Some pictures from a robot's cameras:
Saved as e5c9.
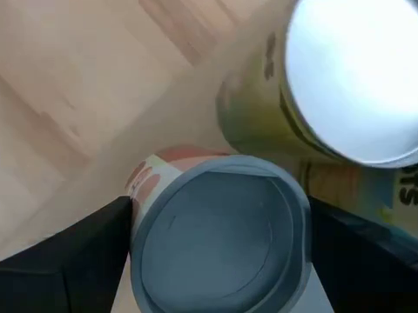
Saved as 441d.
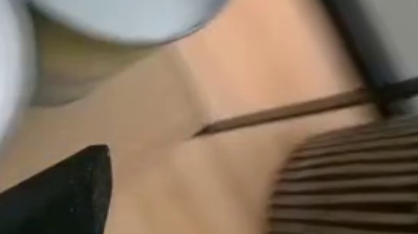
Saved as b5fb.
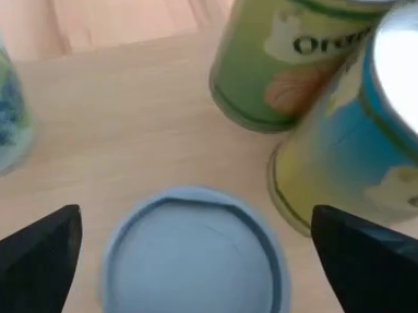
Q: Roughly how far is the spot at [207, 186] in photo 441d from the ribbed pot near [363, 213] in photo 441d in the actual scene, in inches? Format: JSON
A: {"value_in": 3.5}
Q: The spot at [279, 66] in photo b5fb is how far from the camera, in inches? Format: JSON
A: {"value_in": 6.5}
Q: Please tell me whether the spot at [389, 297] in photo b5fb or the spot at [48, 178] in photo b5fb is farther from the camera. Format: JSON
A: {"value": "spot at [48, 178] in photo b5fb"}
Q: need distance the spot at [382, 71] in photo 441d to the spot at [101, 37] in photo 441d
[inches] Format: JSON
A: {"value_in": 11.0}
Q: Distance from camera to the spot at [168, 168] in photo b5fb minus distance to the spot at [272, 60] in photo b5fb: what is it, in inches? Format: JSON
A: {"value_in": 1.1}
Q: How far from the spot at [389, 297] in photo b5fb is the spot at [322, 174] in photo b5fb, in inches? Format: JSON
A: {"value_in": 3.0}
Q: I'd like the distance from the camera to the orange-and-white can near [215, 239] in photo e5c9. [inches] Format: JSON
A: {"value_in": 3.9}
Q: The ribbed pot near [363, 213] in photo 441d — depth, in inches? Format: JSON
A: {"value_in": 9.3}
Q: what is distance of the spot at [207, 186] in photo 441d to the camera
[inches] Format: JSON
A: {"value_in": 11.2}
